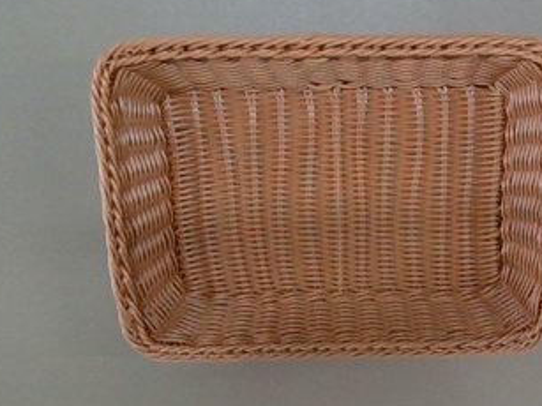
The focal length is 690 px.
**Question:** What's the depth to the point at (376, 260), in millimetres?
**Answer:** 575 mm.

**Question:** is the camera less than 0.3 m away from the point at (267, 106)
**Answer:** No.

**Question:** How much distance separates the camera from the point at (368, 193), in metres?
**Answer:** 0.565 m.

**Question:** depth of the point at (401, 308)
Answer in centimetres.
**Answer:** 56.0 cm.

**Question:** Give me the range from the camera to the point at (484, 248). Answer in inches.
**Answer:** 22.2 in.

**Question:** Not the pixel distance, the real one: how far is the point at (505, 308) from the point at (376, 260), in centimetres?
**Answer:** 11.5 cm.

